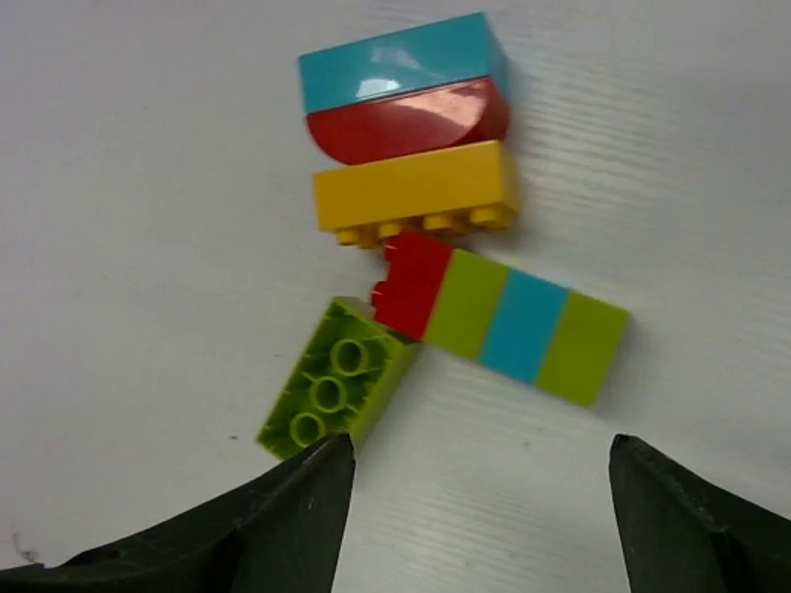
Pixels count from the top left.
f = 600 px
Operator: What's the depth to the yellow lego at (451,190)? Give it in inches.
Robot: I'd say 7.3 in.
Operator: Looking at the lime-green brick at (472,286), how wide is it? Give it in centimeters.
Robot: Looks like 1.8 cm.
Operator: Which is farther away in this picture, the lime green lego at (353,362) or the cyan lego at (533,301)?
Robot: Looks like the lime green lego.
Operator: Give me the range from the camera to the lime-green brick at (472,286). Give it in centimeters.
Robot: Somewhere near 18.6 cm.
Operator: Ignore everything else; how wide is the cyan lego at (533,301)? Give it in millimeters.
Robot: That'd be about 19 mm.
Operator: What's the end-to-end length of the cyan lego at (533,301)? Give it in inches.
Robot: Roughly 1.2 in.
